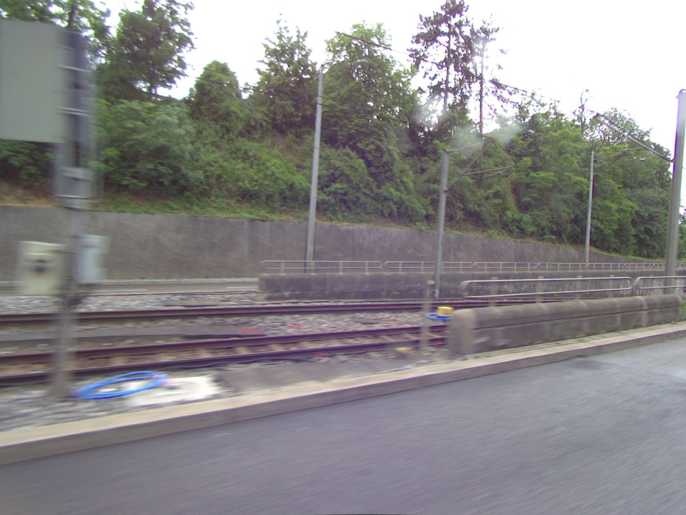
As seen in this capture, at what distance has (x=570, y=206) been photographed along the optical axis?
43811 millimetres

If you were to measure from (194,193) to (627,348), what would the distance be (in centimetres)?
2095

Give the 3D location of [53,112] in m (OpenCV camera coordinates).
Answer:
(-2.84, -1.37, 4.34)

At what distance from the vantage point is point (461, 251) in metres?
30.5

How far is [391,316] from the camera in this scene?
36.0 ft

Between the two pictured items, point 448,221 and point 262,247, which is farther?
point 448,221

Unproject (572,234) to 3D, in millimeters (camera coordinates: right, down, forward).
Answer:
(24669, -2343, 44107)

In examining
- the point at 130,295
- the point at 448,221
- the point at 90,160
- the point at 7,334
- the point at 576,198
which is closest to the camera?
the point at 90,160

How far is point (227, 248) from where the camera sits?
71.8ft

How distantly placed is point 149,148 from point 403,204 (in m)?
16.2

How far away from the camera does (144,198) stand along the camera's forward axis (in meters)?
21.5

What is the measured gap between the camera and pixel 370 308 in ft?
39.9

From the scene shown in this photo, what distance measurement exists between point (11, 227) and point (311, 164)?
13745 millimetres

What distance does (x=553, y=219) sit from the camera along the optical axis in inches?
1572

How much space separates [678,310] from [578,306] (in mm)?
4494

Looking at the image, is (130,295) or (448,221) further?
(448,221)

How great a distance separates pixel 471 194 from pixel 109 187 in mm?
25463

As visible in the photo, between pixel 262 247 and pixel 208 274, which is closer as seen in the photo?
pixel 208 274

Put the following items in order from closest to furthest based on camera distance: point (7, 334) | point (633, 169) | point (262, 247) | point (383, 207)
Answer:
point (7, 334) → point (262, 247) → point (383, 207) → point (633, 169)

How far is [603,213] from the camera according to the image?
47.4 meters

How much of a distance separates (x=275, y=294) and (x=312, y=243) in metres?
9.92

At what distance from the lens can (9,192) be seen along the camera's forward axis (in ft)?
62.2

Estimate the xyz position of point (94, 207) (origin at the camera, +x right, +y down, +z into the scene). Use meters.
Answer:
(-10.95, -2.11, 19.32)
